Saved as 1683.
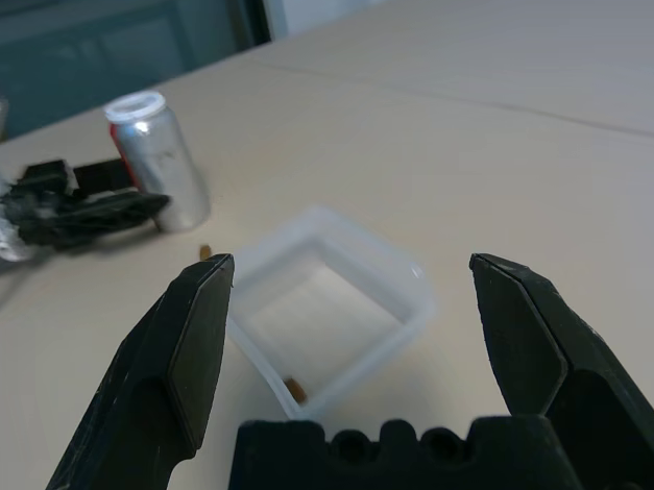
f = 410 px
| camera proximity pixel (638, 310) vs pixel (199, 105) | pixel (638, 310) |
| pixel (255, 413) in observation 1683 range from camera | 223mm |
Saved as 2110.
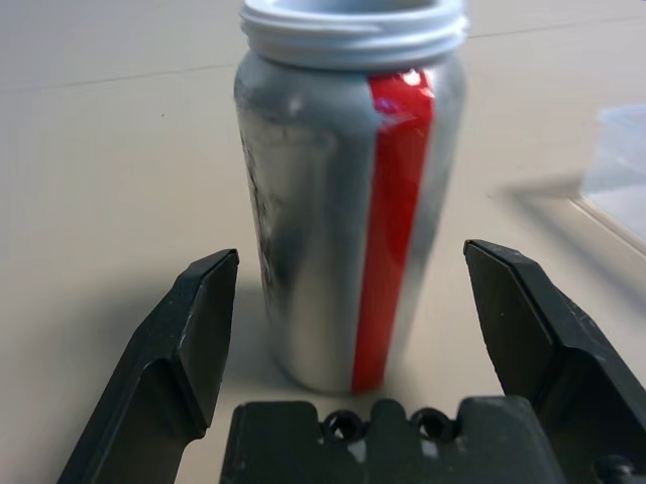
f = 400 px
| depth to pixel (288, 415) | 62mm |
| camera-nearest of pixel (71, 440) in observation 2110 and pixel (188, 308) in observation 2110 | pixel (188, 308) in observation 2110 |
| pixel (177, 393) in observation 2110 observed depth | 80mm |
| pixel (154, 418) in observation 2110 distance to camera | 73mm |
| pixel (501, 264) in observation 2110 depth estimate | 101mm |
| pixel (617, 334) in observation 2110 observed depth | 158mm |
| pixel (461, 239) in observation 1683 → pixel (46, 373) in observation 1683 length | 299mm |
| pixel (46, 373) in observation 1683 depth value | 264mm |
